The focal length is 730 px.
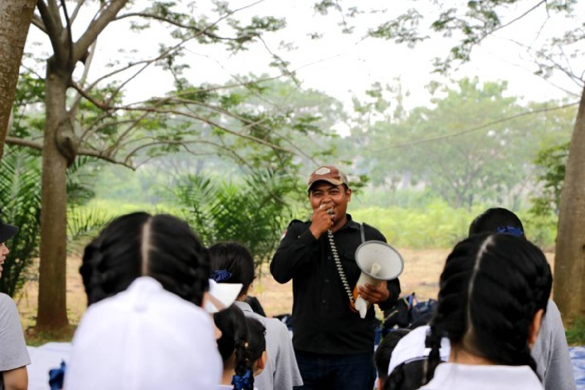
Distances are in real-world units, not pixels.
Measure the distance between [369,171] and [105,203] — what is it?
50.5 ft

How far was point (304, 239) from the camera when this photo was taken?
3.35 metres

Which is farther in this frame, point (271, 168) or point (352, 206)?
point (352, 206)

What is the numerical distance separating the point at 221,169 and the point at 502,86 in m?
18.1

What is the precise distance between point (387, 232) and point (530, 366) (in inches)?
934

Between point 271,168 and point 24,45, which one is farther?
point 271,168

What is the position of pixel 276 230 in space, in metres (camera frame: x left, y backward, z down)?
(0.20, -9.06, 0.44)

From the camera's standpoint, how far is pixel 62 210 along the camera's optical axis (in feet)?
25.3

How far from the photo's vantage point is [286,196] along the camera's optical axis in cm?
946

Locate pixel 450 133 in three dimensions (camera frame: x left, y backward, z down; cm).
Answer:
(-669, -3098, -259)

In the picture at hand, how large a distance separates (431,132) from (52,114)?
88.0ft

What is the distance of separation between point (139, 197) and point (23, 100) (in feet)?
101

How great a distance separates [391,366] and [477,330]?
1.23 ft

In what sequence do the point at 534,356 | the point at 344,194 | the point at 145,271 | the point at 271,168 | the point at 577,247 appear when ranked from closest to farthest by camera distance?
the point at 145,271 < the point at 534,356 < the point at 344,194 < the point at 577,247 < the point at 271,168

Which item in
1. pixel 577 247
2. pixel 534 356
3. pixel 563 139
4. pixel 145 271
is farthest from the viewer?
pixel 563 139

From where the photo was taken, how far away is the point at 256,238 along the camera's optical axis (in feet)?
29.3

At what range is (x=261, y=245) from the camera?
9047 mm

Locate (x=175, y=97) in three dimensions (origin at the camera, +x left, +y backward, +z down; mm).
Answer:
(1390, -8664, -1153)

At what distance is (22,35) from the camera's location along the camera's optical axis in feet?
11.7

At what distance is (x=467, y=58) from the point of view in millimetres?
8953

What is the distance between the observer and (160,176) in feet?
135

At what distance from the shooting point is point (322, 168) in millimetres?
3520

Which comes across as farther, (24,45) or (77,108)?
(77,108)
